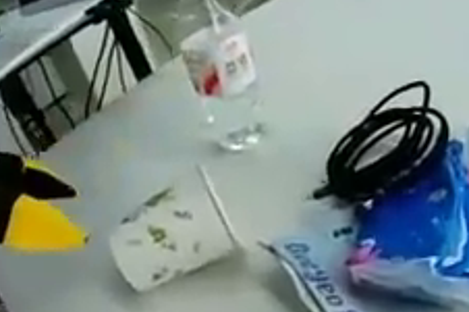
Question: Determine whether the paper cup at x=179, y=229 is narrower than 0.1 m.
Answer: yes

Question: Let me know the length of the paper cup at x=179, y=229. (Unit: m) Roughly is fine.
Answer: ~0.08 m

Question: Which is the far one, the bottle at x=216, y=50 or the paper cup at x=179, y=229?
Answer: the bottle

